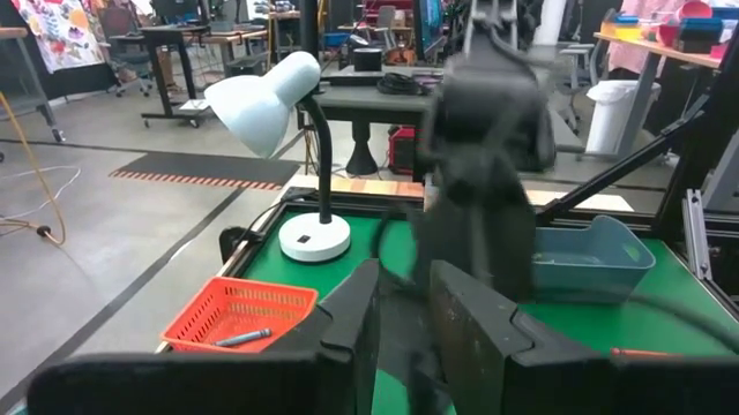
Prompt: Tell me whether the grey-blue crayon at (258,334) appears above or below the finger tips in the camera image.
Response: The grey-blue crayon at (258,334) appears below the finger tips in the camera image.

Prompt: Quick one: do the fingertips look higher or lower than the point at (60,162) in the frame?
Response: In the frame, the fingertips appear lower than the point at (60,162).

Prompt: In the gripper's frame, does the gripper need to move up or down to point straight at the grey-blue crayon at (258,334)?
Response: Move down.

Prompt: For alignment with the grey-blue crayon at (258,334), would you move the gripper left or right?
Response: Hmm, left.

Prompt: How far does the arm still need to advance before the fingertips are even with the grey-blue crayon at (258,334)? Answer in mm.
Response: That'd be 297 mm.

